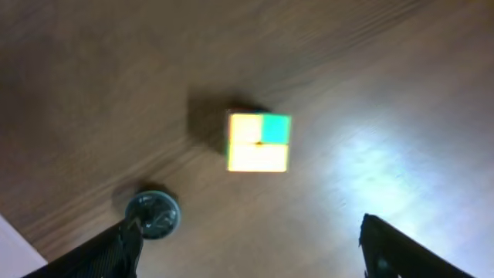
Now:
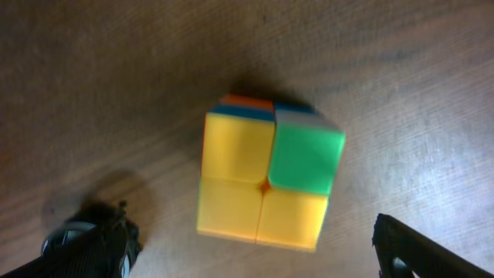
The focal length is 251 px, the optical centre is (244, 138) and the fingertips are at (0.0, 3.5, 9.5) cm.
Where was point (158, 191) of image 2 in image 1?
[190, 169]
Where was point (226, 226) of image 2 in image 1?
[243, 165]
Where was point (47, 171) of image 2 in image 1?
[117, 166]
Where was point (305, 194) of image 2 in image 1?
[277, 145]
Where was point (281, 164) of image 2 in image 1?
[265, 132]
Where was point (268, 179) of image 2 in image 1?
[260, 140]
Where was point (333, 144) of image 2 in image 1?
[287, 121]
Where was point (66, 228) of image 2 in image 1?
[139, 195]
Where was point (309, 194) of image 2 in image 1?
[279, 144]
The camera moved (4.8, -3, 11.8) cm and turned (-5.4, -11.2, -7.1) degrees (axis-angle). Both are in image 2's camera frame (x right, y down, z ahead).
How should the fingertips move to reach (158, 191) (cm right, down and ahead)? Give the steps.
Same point in image 1: (190, 169)
Lens distortion: small
With the camera's turn undone = (190, 169) rotated by (5.4, 11.2, 7.1) degrees = (238, 141)
Shift in x = 238 − 158 = 80 px
Pixels from centre = 238 − 244 = -6 px
Depth = (focal length × move right − pixels from centre × move ahead) / shift = (251 × 4.8 − (-6) × 11.8) / 80 = (1204.8 − (-70.8)) / 80 = 1275.6 / 80 = 15.9 cm
Right of the camera = (x − centre x) × depth / focal length = (158 − 244) × 15.9 / 251 = -5.4 cm
Down from the camera = (y − centre y) × depth / focal length = (191 − 138) × 15.9 / 251 = 3.4 cm
From the fingertips = (right, down, depth) − fingertips = (-5.4, 3.4, 15.9) − (0.0, 3.5, 9.5) = (-5.4, -0.1, 6.4) cm
Is that point where the fingertips would close? no
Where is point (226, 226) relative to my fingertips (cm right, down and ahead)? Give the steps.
Same point in image 1: (243, 165)
Lens distortion: small
With the camera's turn undone = (243, 165) rotated by (5.4, 11.2, 7.1) degrees = (291, 144)
Shift in y = 144 − 226 = -82 px
Pixels from centre = 144 − 138 = 6 px
Depth = (focal length × move down − pixels from centre × move ahead) / shift = (251 × (-3) − 6 × 11.8) / (-82) = (-753 − 70.8) / (-82) = -823.8 / (-82) = 10.0 cm
Right of the camera = (x − centre x) × depth / focal length = (226 − 244) × 10.0 / 251 = -0.7 cm
Down from the camera = (y − centre y) × depth / focal length = (226 − 138) × 10.0 / 251 = 3.5 cm
From the fingertips = (right, down, depth) − fingertips = (-0.7, 3.5, 10.0) − (0.0, 3.5, 9.5) = (-0.7, 0.0, 0.5) cm
Is that point where the fingertips would close? yes
